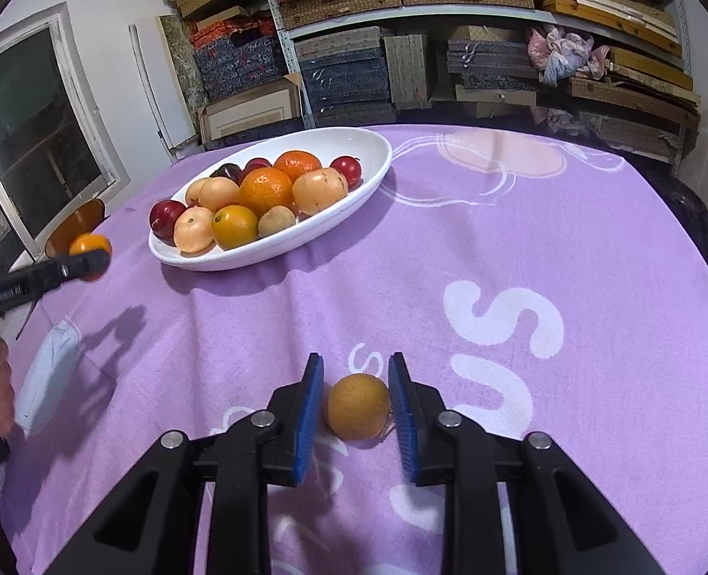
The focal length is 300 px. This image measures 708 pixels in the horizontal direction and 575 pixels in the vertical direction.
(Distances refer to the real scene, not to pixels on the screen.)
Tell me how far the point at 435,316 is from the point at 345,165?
0.522ft

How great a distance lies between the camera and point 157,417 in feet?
0.473

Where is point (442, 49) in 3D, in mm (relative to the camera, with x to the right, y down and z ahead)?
(384, -1040, 957)

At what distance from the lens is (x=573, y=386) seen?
114 millimetres

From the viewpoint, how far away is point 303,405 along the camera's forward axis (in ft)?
0.288

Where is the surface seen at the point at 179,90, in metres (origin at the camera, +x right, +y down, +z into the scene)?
(-0.959, -1.083, 1.171)

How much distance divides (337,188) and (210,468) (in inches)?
7.69

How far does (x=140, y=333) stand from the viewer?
0.199m

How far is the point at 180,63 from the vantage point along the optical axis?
1.097 m

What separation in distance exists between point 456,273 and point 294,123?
1.369 meters

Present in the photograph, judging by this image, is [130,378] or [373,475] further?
[130,378]

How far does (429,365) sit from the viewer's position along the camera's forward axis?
0.466 feet

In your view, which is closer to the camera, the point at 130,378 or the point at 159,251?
the point at 130,378

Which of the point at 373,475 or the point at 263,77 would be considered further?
the point at 263,77

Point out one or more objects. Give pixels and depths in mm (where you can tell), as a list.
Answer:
- small tan fruit (357, 406): 111 mm
- plate (373, 173)
- window (27, 133)
- purple tablecloth (505, 222): 207 mm

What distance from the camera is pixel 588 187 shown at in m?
0.225

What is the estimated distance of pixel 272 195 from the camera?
0.221 m

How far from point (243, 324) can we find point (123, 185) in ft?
4.924
